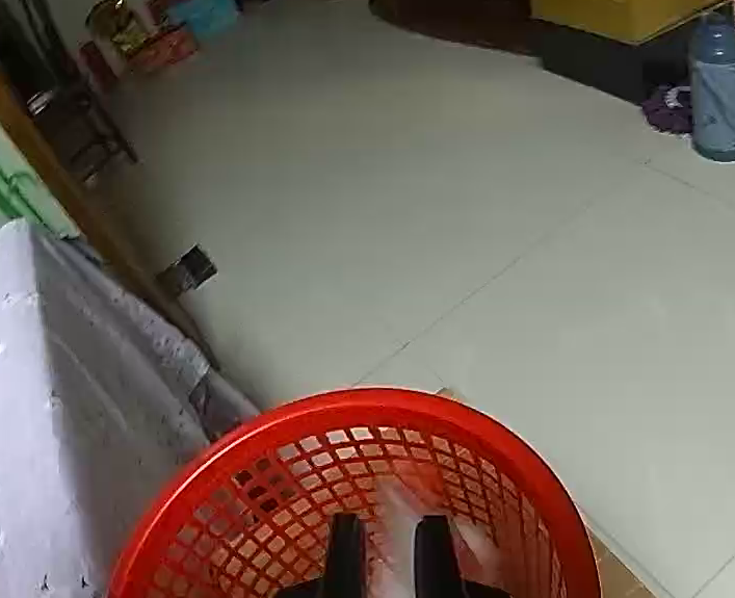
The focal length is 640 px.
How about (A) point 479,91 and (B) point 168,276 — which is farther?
(A) point 479,91

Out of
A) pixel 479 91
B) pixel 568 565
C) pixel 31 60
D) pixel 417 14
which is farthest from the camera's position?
pixel 31 60

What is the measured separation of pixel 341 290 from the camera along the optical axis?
1.599 metres

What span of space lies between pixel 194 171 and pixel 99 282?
67.87 inches

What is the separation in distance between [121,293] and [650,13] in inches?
61.58

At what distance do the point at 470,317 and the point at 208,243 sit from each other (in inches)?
38.72

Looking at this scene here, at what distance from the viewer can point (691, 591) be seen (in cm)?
81.6

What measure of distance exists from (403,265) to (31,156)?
0.904m

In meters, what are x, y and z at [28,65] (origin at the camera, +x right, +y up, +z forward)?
(-1.879, 1.350, 3.047)

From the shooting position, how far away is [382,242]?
1677 millimetres

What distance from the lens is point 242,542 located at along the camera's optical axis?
291 mm

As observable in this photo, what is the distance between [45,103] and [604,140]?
282.2cm

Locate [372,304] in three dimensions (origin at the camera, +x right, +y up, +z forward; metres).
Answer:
(0.012, -0.012, 1.525)

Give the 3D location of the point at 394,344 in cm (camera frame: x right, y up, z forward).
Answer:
(5.9, -10.1, 140.7)

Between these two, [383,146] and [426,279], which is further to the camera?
[383,146]

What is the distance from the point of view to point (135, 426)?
0.525 m

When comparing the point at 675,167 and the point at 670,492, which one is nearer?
the point at 670,492

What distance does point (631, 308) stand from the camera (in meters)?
1.234

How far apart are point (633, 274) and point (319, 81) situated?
177.9 cm

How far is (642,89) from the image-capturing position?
1.672m

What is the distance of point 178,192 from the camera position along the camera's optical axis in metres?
2.380

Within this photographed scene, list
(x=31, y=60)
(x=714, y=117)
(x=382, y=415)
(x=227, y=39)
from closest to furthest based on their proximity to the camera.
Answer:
(x=382, y=415)
(x=714, y=117)
(x=31, y=60)
(x=227, y=39)

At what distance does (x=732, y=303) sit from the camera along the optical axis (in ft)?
3.760
